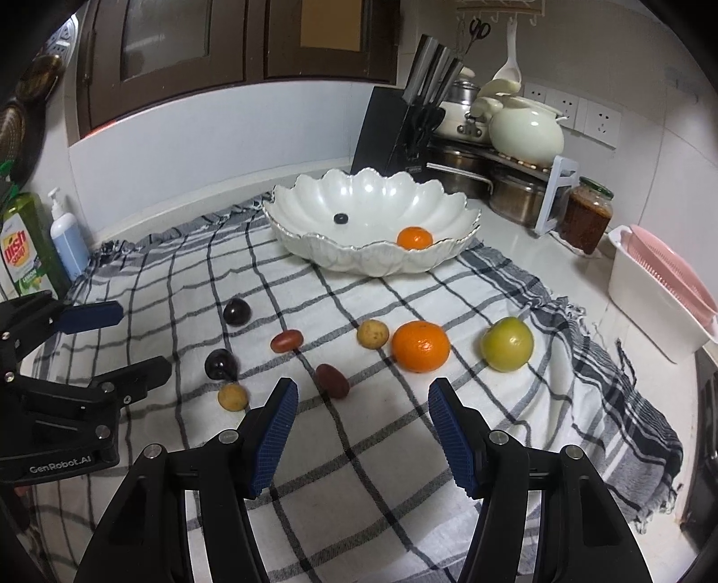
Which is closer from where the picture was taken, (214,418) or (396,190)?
(214,418)

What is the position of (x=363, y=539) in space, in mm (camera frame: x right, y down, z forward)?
(0, 140, 124)

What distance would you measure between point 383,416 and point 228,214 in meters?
0.43

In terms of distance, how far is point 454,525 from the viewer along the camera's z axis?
13.0 cm

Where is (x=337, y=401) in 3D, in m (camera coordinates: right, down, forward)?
(-0.020, 0.070, 0.201)

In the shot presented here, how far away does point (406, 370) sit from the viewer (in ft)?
0.73

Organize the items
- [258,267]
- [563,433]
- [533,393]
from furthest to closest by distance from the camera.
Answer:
1. [258,267]
2. [533,393]
3. [563,433]

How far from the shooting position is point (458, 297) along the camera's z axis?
29.7 cm

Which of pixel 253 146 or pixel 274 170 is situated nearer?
pixel 253 146

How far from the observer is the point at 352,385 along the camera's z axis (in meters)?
0.21

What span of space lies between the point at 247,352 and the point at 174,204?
38.1 centimetres

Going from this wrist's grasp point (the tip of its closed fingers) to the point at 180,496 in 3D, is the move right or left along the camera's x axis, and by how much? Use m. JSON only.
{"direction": "left", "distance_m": 0.055}

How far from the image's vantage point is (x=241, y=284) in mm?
302

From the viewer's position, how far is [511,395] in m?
0.20

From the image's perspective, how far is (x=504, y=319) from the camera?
21.4 cm

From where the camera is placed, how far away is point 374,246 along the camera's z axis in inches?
9.34

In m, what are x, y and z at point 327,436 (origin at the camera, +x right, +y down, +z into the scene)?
(-0.025, 0.090, 0.179)

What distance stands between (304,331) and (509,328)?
181 millimetres

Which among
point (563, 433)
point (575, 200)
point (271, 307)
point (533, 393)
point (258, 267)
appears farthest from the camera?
point (575, 200)

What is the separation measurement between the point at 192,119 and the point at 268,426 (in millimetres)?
524

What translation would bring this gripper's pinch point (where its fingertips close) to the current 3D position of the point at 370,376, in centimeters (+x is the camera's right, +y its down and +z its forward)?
(0.5, 1.8, 8.9)

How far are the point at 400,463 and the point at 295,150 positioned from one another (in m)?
0.57

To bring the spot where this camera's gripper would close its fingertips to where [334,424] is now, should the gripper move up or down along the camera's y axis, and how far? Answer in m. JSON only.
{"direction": "down", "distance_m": 0.046}

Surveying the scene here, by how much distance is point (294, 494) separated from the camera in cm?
14.5

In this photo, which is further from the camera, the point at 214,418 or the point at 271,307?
the point at 271,307

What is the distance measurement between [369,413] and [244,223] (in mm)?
375

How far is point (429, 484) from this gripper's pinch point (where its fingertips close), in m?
0.09
